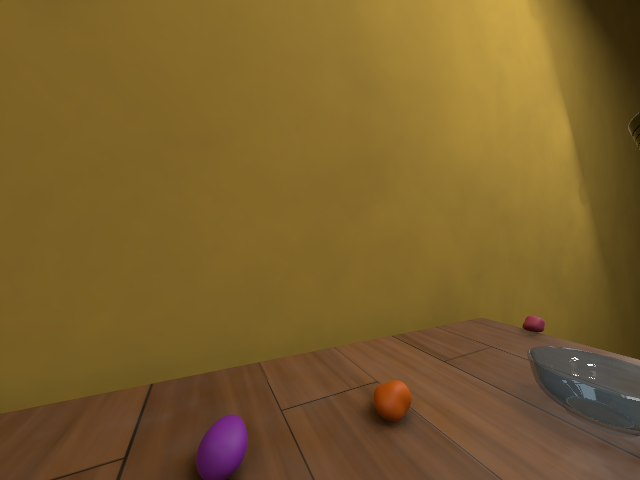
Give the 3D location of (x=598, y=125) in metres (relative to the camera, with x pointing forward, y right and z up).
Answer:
(1.223, 1.445, 0.594)

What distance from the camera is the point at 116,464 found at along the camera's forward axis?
7.29 inches

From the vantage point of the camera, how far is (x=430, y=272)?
0.65 m

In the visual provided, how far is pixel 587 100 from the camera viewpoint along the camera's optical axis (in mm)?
1160

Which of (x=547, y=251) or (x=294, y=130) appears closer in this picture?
(x=294, y=130)

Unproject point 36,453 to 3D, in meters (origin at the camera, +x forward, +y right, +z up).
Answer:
(0.193, -0.232, -0.175)

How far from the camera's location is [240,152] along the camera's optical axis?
425 mm

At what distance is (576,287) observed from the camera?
1.08 m

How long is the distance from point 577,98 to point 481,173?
35.19 inches

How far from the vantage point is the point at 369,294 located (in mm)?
552

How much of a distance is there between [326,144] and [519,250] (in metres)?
0.83

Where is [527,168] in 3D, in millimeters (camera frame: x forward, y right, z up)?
(889, 782, 270)

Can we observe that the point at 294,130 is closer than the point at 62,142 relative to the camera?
No

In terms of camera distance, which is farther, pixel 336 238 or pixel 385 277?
pixel 385 277

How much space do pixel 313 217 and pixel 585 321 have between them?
4.895 ft

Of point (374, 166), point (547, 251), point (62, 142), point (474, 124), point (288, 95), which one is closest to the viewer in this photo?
point (62, 142)

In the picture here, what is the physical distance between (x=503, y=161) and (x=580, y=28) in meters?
1.01

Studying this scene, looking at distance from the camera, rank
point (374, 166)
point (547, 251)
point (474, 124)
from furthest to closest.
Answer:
point (547, 251) > point (474, 124) > point (374, 166)

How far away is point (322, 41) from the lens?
502mm

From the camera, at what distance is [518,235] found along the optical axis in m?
0.85

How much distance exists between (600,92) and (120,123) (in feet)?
6.80

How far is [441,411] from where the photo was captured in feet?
0.83

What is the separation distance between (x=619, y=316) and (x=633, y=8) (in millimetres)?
1964
